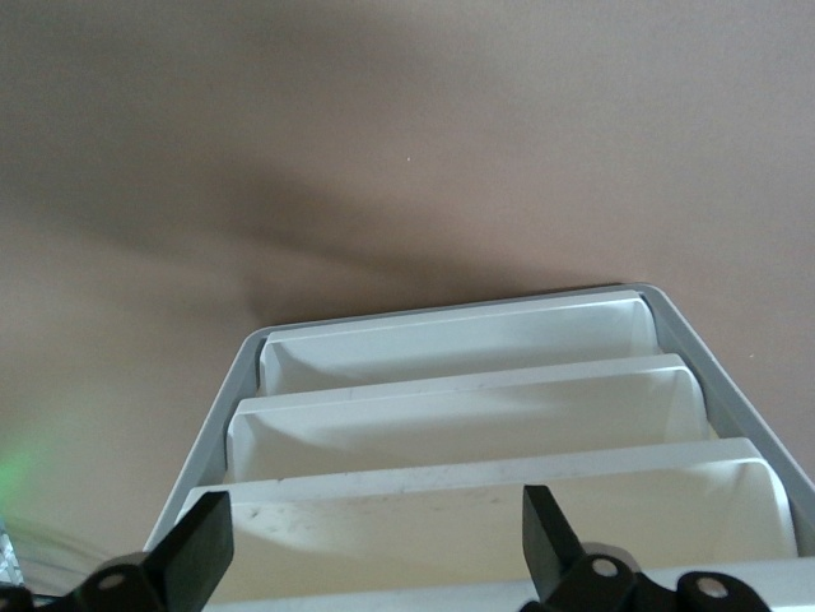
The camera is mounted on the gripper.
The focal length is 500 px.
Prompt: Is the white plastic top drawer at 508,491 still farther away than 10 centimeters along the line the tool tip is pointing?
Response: No

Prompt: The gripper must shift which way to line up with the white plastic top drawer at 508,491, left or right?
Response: Compared with the jaws, the white plastic top drawer at 508,491 is off to the right.

